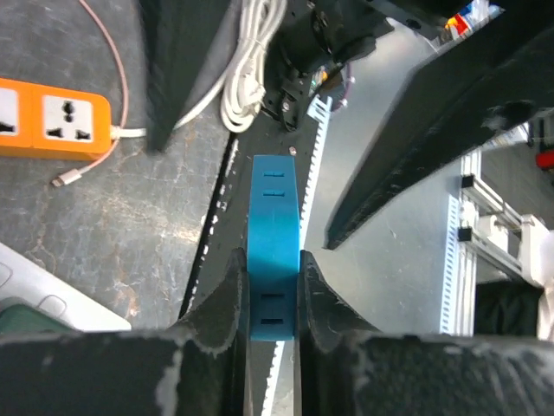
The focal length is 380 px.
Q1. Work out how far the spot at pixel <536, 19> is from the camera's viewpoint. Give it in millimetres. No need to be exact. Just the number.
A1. 71

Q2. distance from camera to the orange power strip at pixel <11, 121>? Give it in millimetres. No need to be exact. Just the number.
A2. 264

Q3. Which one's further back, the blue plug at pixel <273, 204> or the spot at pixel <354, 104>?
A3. spot at pixel <354, 104>

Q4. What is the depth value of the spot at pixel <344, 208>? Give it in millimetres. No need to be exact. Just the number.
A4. 135

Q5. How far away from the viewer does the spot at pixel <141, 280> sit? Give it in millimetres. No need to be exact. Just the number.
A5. 338

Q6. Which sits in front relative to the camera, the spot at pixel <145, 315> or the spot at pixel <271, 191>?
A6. spot at pixel <271, 191>

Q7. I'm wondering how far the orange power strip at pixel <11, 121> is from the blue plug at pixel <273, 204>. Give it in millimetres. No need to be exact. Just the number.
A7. 239

